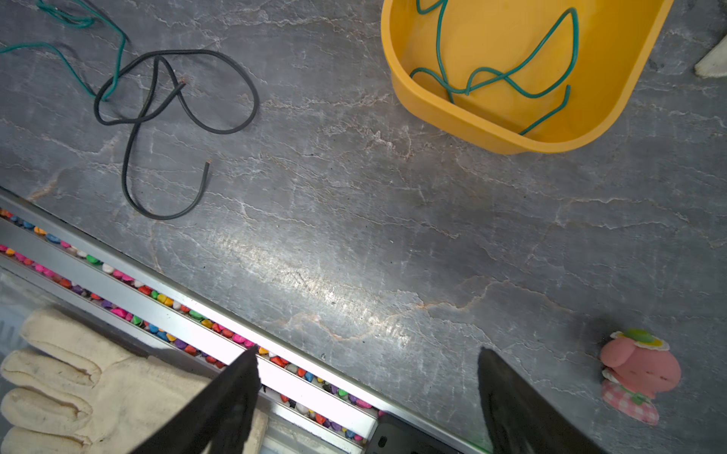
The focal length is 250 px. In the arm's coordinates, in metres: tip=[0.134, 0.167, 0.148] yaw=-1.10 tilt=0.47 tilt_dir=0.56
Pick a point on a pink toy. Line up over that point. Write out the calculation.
Pink toy: pixel (642, 371)
Spot straight below the gripper: (371, 277)
Offset right in the image ≈ 0.205 m
Offset up in the image ≈ -0.060 m
Image right, in the arm's axes = (cos(yaw), sin(yaw)) = (cos(-1.10), sin(-1.10)) = (0.454, -0.891)
Image up, in the arm's axes = (-sin(yaw), cos(yaw)) = (0.891, 0.454)
Move = offset right × image right + offset up × image up = 0.205 × (0.454, -0.891) + (-0.060) × (0.891, 0.454) = (0.040, -0.210) m
Goal = tip + move = (0.134, 0.167) + (0.040, -0.210) = (0.174, -0.043) m
Distance to move = √(0.040² + (-0.210)²) = 0.214 m
Lined up before the move (within 0.02 m)? 0.214 ≥ 0.02, so no
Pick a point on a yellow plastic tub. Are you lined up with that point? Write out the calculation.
Yellow plastic tub: pixel (493, 32)
Spot straight below the gripper: (371, 277)
Offset right in the image ≈ 0.107 m
Offset up in the image ≈ 0.200 m
Image right, in the arm's axes = (cos(yaw), sin(yaw)) = (cos(-1.10), sin(-1.10)) = (0.454, -0.891)
Image up, in the arm's axes = (-sin(yaw), cos(yaw)) = (0.891, 0.454)
Move = offset right × image right + offset up × image up = 0.107 × (0.454, -0.891) + 0.200 × (0.891, 0.454) = (0.227, -0.005) m
Goal = tip + move = (0.134, 0.167) + (0.227, -0.005) = (0.361, 0.162) m
Distance to move = √(0.227² + (-0.005)²) = 0.227 m
Lined up (within 0.02 m)? 0.227 ≥ 0.02, so no
